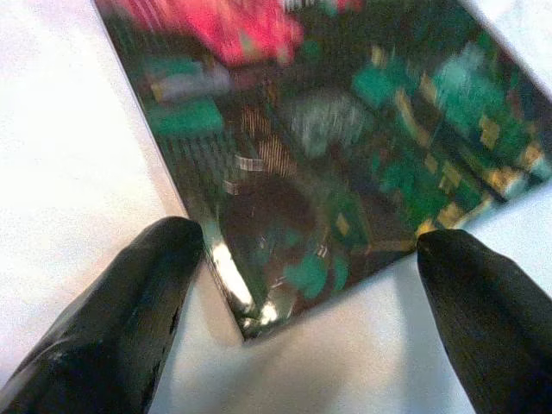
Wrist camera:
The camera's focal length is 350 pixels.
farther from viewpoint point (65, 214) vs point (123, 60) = point (123, 60)
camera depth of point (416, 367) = 10.2 cm
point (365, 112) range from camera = 12.6 cm
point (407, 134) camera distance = 12.5 cm
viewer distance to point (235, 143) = 11.4 cm
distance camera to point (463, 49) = 14.5 cm
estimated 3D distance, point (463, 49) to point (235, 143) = 10.6 cm
